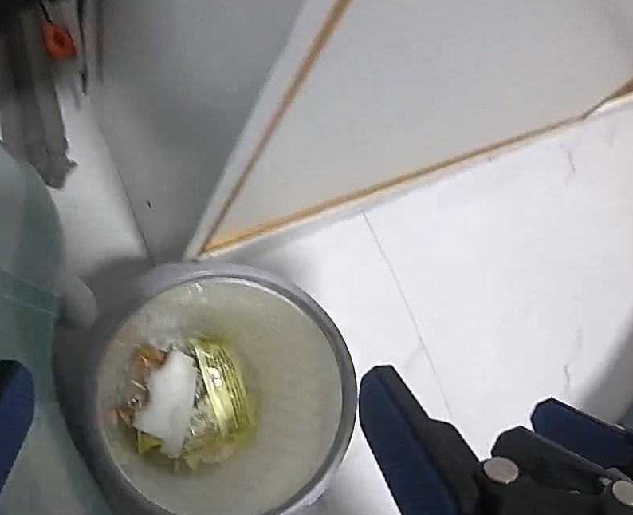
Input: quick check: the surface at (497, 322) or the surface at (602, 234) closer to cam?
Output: The surface at (497, 322).
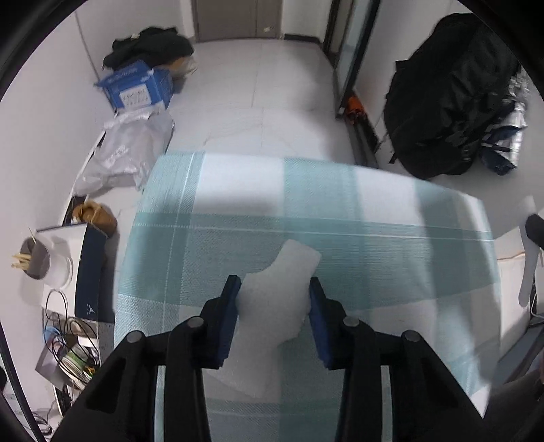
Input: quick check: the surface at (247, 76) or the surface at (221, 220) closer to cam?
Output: The surface at (221, 220).
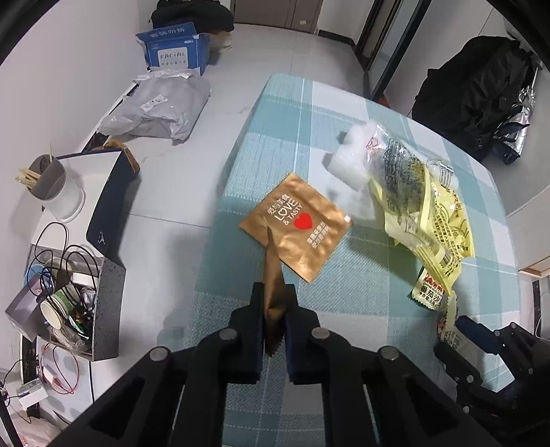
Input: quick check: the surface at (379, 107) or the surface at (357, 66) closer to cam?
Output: The surface at (379, 107).
